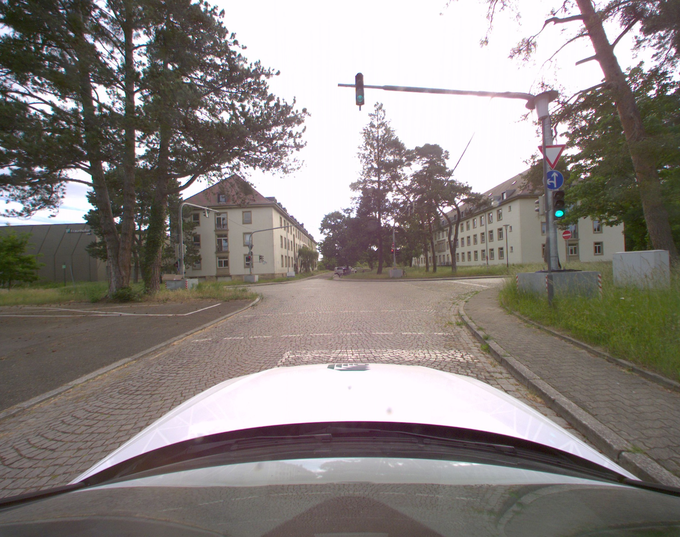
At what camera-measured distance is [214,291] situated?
13973 millimetres

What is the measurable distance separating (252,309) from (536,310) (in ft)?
31.5

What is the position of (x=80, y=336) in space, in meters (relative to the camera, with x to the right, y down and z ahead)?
(-6.57, 1.70, 6.33)

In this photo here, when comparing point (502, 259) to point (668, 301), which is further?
point (502, 259)

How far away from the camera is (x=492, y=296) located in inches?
438

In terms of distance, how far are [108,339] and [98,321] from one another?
10.7 feet

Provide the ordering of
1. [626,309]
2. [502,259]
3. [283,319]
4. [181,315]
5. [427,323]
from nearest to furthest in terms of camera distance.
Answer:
[626,309] → [427,323] → [283,319] → [181,315] → [502,259]

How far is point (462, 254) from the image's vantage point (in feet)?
203

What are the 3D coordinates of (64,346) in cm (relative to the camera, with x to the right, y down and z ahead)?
(-613, 171, 558)

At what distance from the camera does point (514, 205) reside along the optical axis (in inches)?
1671

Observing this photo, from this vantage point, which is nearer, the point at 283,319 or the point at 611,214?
the point at 283,319

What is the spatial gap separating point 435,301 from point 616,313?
21.0ft

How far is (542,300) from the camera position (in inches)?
251

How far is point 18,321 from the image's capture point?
26.9ft

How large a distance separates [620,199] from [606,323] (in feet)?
25.7

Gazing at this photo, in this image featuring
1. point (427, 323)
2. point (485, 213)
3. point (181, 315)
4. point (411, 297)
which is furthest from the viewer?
point (485, 213)

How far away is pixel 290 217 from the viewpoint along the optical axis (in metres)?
51.4

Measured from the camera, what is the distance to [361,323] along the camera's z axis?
21.9ft

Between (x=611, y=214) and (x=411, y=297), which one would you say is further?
(x=611, y=214)

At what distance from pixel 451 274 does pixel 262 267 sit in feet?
92.1

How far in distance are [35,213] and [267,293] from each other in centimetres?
1308

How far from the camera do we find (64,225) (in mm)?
40701

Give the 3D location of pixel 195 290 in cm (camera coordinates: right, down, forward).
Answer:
(-949, 146, 1622)
